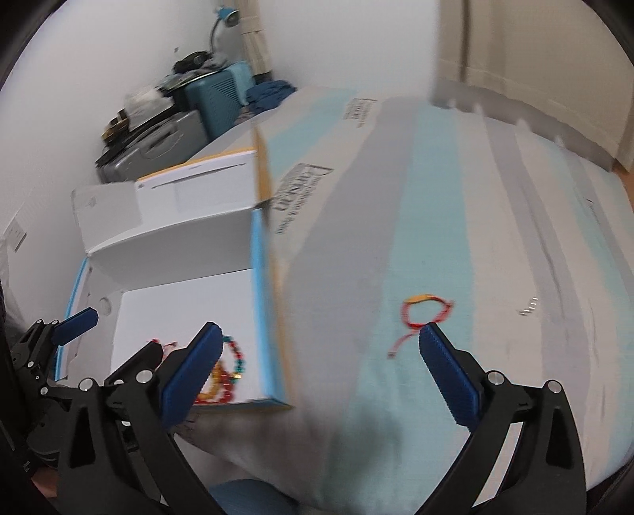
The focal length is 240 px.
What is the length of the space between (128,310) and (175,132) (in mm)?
718

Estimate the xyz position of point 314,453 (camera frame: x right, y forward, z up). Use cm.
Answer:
(-1.2, 21.8, -22.9)

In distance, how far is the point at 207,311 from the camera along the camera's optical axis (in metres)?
0.344

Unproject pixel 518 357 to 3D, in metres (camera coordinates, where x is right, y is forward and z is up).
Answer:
(0.289, 0.255, -0.149)

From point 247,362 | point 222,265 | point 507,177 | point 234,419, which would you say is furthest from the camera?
point 507,177

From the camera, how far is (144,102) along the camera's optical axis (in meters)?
0.581

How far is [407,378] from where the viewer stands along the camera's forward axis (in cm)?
26.9

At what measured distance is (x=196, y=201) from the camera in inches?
19.69

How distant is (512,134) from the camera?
713 mm

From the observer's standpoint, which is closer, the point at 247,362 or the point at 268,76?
the point at 247,362

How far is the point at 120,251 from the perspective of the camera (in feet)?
0.973

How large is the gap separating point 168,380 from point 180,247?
31.3 centimetres

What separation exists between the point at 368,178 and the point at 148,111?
85.2 centimetres

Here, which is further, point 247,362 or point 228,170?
point 228,170

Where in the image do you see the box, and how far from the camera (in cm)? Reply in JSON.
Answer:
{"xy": [178, 301], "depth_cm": 35.5}

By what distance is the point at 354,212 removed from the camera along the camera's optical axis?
0.473 meters

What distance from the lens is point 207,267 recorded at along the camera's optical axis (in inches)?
14.46

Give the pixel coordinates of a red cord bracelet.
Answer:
(425,313)

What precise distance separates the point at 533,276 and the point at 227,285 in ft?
1.841
